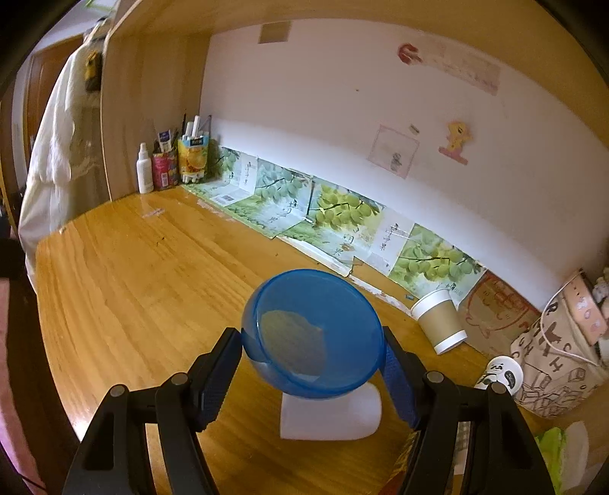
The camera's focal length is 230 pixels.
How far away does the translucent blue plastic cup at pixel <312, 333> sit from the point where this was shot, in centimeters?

I'd estimate 9.4 centimeters.

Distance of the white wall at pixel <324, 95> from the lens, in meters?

0.343 meters.

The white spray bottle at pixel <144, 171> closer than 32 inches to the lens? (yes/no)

Yes.

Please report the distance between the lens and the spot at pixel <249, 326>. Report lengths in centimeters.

The spot at pixel <249, 326> sits about 9.6 centimeters away.

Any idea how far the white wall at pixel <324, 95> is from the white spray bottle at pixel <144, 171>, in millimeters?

465 millimeters or so.

